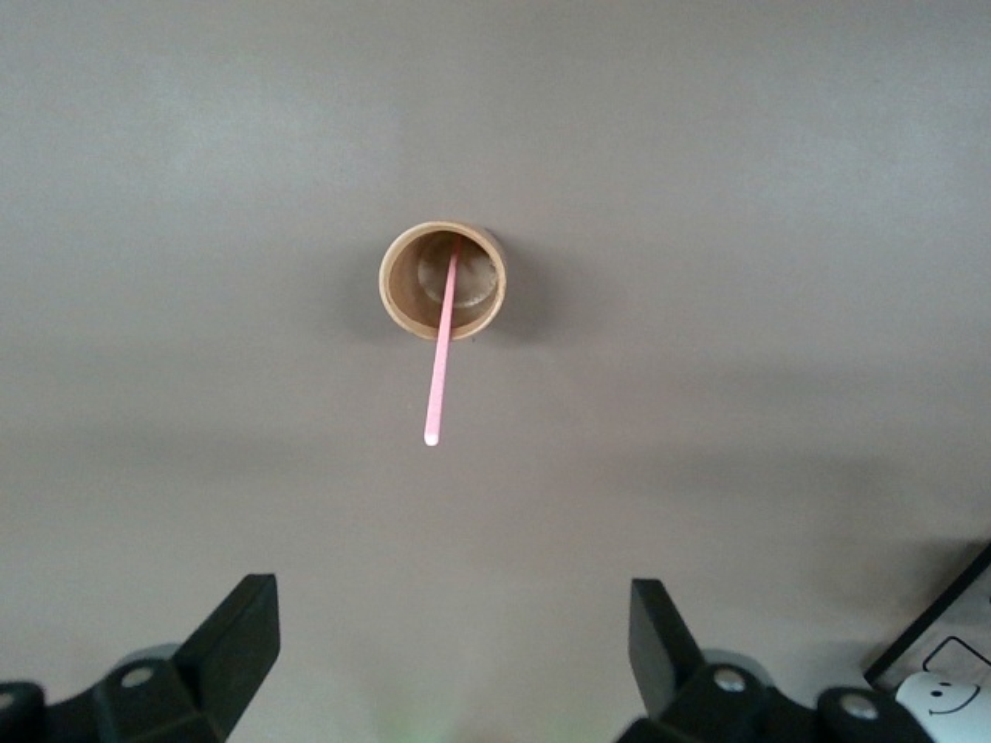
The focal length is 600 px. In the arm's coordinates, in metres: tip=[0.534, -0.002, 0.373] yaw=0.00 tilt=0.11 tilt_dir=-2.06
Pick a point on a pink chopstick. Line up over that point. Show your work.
Pink chopstick: at (431, 434)
Spot straight below the gripper: (504, 351)
Gap right in the picture: about -0.036 m
Gap up in the picture: about -0.014 m
Picture right, in the arm's axes = (cos(yaw), sin(yaw)) = (cos(0.00), sin(0.00)) = (1.000, 0.000)
Picture up, in the arm's axes = (-sin(yaw), cos(yaw)) = (0.000, 1.000)
Move = gap right * picture right + gap up * picture up = -0.036 * (1.000, 0.000) + (-0.014) * (0.000, 1.000) = (-0.036, -0.014) m
Goal = tip + move = (0.534, -0.002) + (-0.036, -0.014) = (0.498, -0.016) m
Length of the move = sqrt((-0.036)^2 + (-0.014)^2) = 0.039 m
Lined up to begin with (within 0.02 m)? 0.039 >= 0.02, so no
